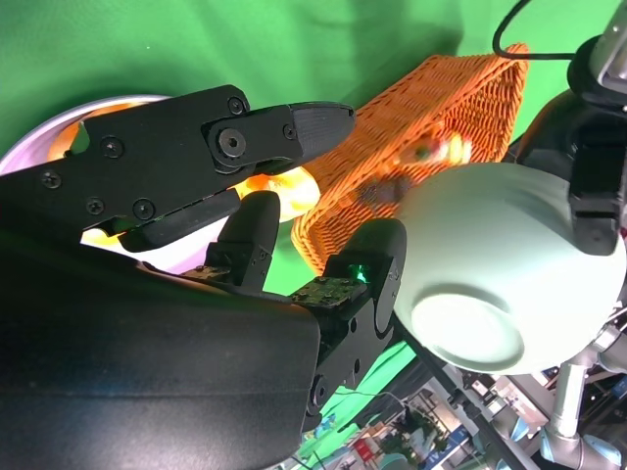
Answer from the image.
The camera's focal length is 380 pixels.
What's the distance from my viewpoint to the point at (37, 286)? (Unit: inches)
about 2.0 inches

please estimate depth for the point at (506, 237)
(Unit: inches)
about 11.0 inches

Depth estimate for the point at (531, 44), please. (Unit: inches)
about 20.0 inches

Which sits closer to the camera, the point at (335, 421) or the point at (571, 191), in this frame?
the point at (571, 191)

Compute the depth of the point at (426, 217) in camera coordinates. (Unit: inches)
about 12.5 inches

